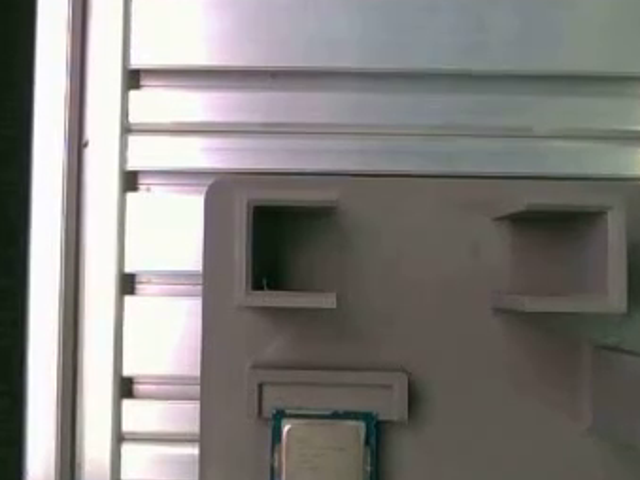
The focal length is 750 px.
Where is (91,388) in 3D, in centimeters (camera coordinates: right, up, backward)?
(-8.9, -5.8, -28.4)

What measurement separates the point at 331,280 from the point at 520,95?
0.340ft

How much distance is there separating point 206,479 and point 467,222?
0.137 metres

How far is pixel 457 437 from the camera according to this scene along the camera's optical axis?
0.932 ft

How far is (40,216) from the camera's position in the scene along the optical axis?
284mm

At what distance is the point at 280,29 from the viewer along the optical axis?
293 millimetres

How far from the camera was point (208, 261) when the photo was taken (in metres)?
0.283

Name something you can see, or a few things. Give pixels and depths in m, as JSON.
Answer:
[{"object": "tray", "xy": [488, 401], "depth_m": 0.285}]

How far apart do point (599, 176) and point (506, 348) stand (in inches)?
2.99

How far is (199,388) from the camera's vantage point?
286mm

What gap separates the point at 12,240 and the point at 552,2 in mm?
1011

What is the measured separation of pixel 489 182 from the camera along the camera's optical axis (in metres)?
0.288

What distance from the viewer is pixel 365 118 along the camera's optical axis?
295 mm

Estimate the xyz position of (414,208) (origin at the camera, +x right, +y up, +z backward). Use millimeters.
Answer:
(35, 12, -286)

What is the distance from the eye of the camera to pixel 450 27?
0.972 feet
